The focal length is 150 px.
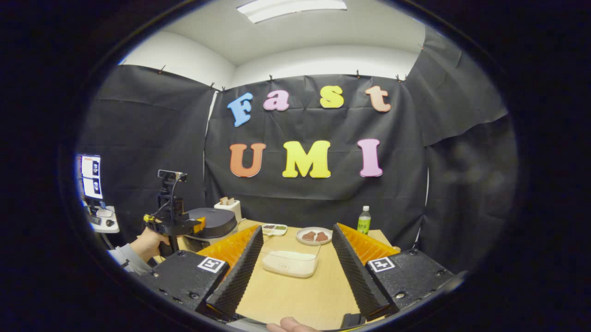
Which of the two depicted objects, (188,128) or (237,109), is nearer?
(188,128)

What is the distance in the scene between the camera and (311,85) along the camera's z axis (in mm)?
1092

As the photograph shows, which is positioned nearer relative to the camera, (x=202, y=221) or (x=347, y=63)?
(x=202, y=221)

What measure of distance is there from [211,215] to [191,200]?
0.749m

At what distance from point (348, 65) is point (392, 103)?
715mm

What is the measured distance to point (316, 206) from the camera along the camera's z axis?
1.050 m

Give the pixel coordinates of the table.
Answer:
(295, 294)

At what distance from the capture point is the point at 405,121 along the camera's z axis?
888 millimetres

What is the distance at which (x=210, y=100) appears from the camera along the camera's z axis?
3.866 ft

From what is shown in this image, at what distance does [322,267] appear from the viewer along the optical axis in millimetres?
443

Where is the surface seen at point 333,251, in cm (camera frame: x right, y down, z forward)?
(17.6, 42.6, 57.4)

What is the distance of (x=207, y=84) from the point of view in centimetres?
110.3

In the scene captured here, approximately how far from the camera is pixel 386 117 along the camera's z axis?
0.944 m

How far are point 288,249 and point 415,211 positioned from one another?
96.8 cm

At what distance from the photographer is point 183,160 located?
3.259 feet

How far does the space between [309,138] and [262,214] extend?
76.0 centimetres

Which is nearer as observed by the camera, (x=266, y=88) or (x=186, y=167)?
(x=186, y=167)

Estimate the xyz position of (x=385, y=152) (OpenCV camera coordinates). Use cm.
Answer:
(65.9, -14.3, 93.6)
